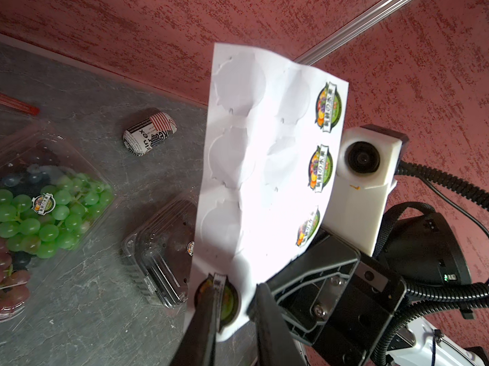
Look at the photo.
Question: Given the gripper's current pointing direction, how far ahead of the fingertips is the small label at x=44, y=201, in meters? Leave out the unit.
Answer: 0.16

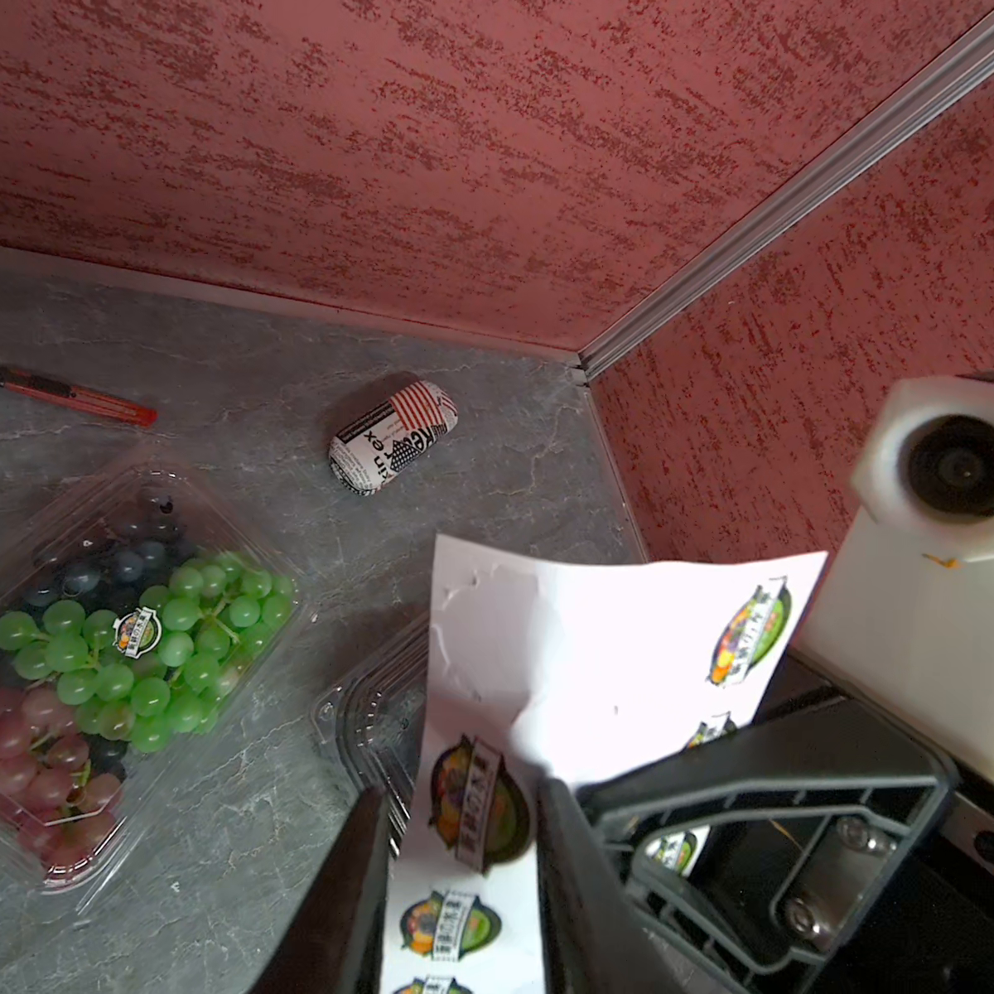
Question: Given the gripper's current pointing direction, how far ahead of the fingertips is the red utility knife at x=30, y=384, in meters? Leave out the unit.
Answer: 0.31

